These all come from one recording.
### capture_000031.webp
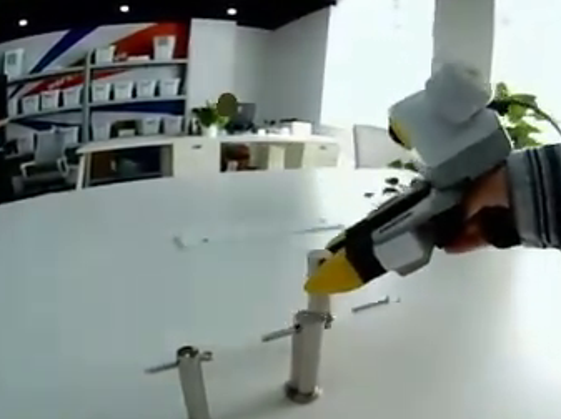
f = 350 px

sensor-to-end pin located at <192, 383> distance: 6.8 inches.
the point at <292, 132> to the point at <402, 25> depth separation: 30.4 inches.
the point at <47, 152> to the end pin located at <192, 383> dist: 199.7 inches.
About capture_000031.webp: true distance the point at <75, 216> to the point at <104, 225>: 4.5 inches.
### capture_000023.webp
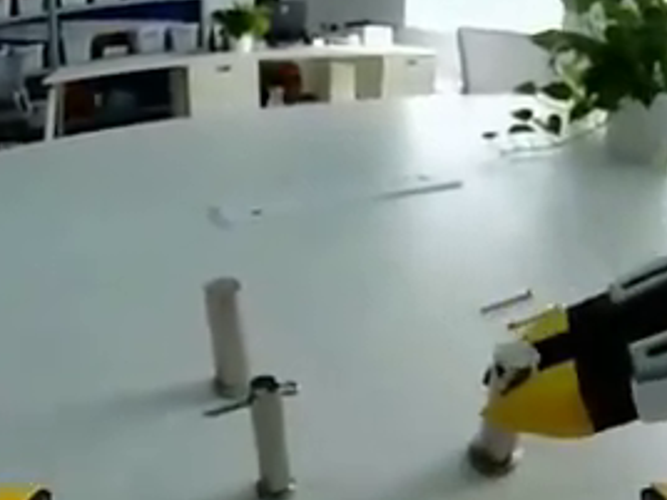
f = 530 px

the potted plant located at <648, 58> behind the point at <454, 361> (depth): 14.7 inches.
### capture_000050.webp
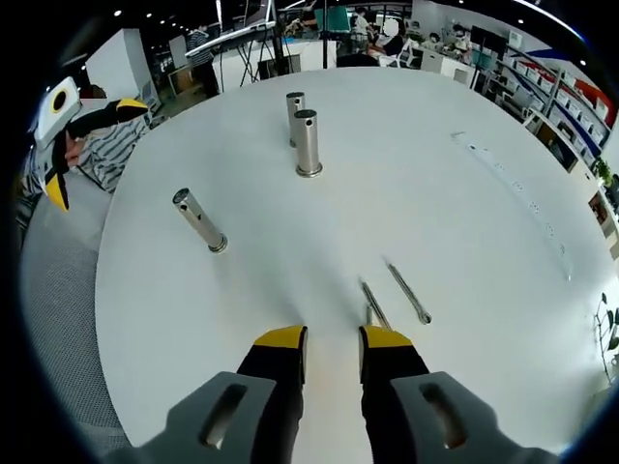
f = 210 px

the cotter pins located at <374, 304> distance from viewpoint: 5.2 inches.
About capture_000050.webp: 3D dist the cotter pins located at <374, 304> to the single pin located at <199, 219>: 5.3 inches.
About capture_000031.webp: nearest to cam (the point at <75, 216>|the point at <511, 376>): The point at <511, 376>.
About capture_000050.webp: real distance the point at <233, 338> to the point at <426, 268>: 6.1 inches.
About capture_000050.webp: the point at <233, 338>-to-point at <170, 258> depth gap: 1.3 inches.
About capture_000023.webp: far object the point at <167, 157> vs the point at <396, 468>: The point at <167, 157>.
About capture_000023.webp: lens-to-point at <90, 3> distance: 163.9 inches.
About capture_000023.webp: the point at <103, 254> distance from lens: 17.5 inches.
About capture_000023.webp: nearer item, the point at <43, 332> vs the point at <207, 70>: The point at <43, 332>.
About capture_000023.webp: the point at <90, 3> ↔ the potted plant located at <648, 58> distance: 191.5 inches.
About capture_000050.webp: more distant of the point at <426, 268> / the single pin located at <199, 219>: The point at <426, 268>.
